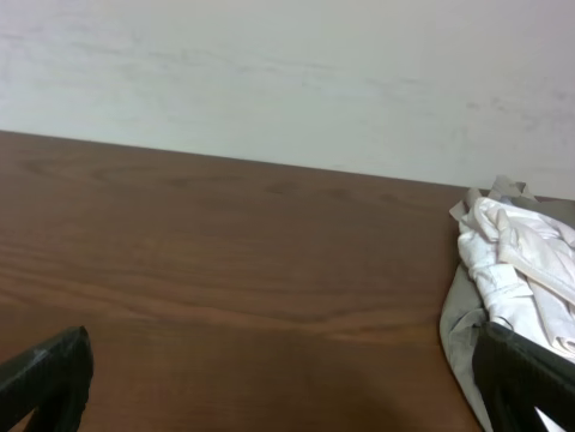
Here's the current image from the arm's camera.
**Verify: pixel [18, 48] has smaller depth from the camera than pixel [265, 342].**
No.

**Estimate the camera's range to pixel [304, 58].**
The depth is 54.1 cm.

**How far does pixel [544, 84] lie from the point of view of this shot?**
Its depth is about 55.8 cm.

